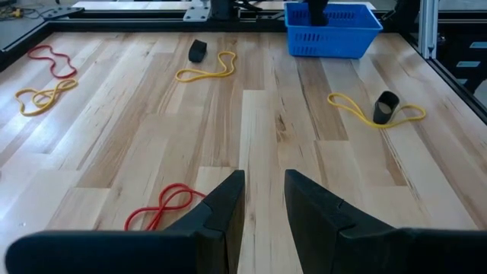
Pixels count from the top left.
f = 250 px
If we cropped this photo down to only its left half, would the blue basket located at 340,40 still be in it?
No
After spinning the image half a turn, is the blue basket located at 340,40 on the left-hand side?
Yes
